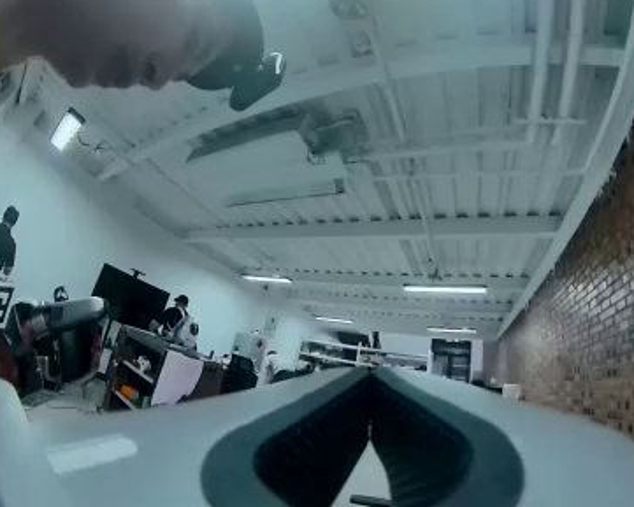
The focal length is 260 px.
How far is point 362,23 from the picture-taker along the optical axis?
3.969ft

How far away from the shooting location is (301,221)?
3.496 meters

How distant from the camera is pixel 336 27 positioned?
1275mm

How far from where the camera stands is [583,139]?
1176mm

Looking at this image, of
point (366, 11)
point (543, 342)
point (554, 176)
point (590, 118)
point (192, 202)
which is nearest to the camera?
point (366, 11)

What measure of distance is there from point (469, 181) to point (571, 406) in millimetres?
2097

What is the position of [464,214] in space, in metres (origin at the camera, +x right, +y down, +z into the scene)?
(1.535, -0.407, 2.472)

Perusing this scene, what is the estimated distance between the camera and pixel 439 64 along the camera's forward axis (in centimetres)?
111.5

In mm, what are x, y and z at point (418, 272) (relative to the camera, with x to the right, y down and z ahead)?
(1574, 314, 3906)

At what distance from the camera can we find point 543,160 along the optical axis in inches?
59.97

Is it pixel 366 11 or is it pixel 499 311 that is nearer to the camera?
pixel 366 11

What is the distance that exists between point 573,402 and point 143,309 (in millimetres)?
4851

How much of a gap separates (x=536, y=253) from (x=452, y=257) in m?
1.128

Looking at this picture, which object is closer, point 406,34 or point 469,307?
point 406,34

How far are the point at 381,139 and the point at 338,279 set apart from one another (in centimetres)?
288.1

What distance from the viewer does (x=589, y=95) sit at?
3.097 ft

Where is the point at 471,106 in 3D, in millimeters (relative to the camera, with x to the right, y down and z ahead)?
(999, -1004, 1426)

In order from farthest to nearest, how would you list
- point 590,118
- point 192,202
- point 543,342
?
point 192,202
point 543,342
point 590,118

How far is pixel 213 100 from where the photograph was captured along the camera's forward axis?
2028 millimetres

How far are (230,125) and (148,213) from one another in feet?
8.985

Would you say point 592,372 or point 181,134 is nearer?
point 592,372

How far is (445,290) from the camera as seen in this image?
334.7 centimetres

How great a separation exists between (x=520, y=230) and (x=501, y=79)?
5.166ft
